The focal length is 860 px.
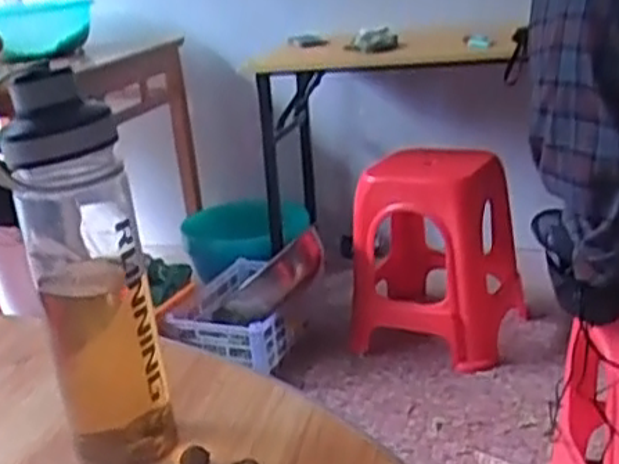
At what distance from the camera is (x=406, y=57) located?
6.671ft

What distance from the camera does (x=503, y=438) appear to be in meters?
1.747

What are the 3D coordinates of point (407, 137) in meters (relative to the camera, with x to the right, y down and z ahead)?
(0.273, -0.262, 2.399)

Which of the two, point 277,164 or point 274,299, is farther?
point 277,164

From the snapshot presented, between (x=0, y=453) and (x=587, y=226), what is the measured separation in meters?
0.874

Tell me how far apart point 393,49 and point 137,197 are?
37.54 inches

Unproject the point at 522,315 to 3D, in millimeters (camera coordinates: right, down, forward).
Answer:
(532, 208, 2151)

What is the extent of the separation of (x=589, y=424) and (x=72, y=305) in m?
1.221

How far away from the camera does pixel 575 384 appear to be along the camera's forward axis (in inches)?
50.69

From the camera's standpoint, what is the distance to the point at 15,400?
646 mm

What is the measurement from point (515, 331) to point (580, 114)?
1.023 m

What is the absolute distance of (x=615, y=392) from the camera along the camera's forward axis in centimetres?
123.7

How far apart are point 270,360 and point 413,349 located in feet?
1.162

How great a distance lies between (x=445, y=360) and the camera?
6.687 ft

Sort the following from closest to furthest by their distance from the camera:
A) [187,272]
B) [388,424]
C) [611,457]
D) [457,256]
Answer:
[611,457] < [388,424] < [457,256] < [187,272]

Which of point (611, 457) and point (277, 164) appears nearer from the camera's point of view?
point (611, 457)

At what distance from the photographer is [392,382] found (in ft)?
6.402

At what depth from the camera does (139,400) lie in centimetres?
54.8

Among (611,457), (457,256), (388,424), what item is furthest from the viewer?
(457,256)

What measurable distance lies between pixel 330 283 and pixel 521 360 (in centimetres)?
56.0

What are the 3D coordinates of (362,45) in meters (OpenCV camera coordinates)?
(0.125, -0.446, 2.058)

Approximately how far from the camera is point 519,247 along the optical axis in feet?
7.045
